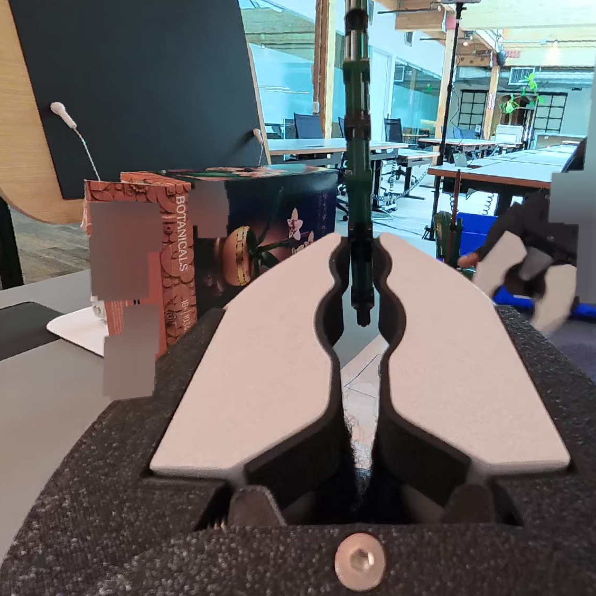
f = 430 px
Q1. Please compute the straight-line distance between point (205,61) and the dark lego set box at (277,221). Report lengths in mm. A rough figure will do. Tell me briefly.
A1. Estimated: 231 millimeters.

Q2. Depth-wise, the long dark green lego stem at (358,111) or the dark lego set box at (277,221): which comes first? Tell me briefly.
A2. The long dark green lego stem.

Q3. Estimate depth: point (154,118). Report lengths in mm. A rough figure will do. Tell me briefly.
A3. I'd say 473 millimeters.

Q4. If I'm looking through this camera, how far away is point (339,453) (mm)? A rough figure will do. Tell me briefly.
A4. Point (339,453) sits about 81 millimeters away.

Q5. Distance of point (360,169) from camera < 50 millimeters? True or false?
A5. False

